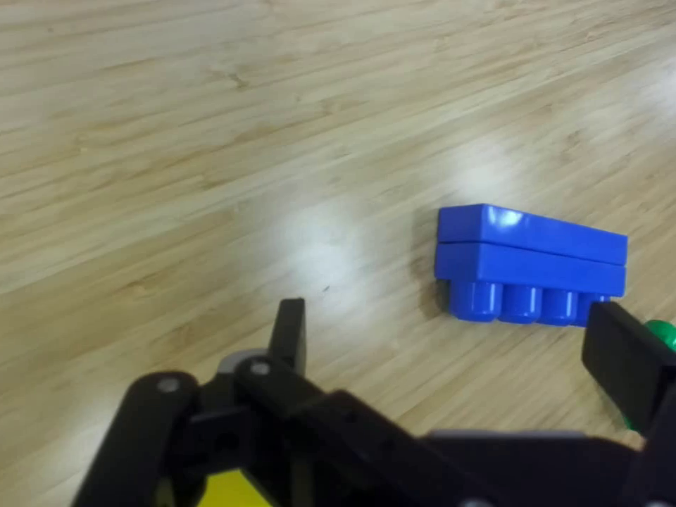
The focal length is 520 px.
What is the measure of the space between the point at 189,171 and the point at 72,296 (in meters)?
0.064

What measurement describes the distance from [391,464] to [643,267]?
0.391 meters

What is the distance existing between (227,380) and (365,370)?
14.5 centimetres

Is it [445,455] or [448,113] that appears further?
[448,113]

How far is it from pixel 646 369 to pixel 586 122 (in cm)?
27.3

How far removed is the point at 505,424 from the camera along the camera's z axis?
31.1 centimetres

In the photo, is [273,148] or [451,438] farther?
[273,148]

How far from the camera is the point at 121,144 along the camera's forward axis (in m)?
0.198

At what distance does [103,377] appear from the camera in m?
0.193

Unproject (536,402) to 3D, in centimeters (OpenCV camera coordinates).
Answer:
(12.8, 9.6, 32.8)

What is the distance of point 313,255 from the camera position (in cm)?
23.8

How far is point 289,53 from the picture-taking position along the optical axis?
0.230 m

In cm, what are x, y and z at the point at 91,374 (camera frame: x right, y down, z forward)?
(-9.0, 4.5, 19.2)

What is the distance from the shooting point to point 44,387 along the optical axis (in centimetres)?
18.5

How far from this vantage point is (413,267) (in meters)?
0.270

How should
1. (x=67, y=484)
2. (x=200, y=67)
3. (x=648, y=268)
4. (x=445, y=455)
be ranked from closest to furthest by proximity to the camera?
(x=445, y=455), (x=67, y=484), (x=200, y=67), (x=648, y=268)

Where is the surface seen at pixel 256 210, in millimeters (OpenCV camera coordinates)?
(-35, -19, 224)

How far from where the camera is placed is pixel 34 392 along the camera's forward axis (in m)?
0.183

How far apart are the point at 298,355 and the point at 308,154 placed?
128 mm

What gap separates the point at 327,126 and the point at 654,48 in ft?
1.031

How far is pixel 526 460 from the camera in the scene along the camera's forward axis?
0.088 metres

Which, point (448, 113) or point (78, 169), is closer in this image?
point (78, 169)

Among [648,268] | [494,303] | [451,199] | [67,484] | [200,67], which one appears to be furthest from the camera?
[648,268]
